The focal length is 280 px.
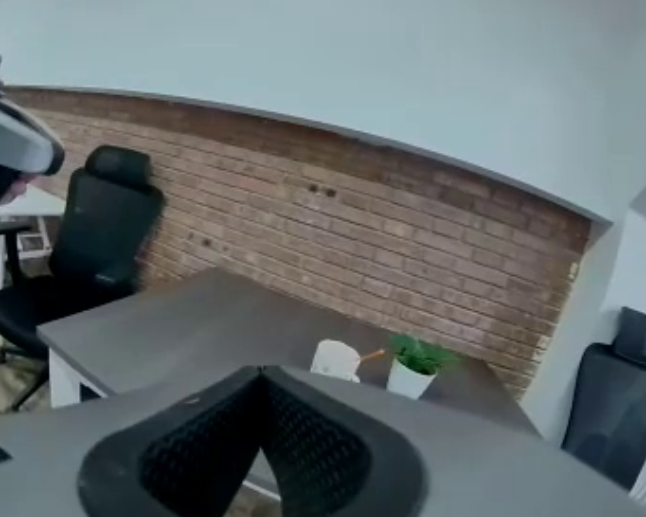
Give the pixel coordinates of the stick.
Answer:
(376, 355)

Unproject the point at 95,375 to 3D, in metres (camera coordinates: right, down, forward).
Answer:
(-0.378, 0.214, 0.385)

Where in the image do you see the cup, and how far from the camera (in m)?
[336, 360], 0.620 m

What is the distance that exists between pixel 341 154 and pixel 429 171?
327 millimetres

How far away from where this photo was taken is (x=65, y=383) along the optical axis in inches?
17.02

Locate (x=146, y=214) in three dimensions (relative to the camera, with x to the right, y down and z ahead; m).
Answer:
(-0.763, -0.182, 1.090)

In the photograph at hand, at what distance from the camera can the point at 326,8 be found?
0.84 meters

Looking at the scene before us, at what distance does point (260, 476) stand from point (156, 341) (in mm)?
349

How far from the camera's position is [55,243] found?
95.8 centimetres

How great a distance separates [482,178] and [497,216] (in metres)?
0.15

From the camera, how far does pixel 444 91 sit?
84.7 cm

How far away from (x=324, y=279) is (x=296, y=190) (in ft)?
1.18

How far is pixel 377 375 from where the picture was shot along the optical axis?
0.76 m

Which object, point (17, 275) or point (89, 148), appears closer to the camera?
point (17, 275)

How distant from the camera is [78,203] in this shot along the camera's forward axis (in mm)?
1006

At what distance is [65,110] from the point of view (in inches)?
45.16

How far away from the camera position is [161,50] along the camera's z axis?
36.14 inches

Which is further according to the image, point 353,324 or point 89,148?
point 89,148

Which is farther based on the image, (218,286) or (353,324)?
(353,324)
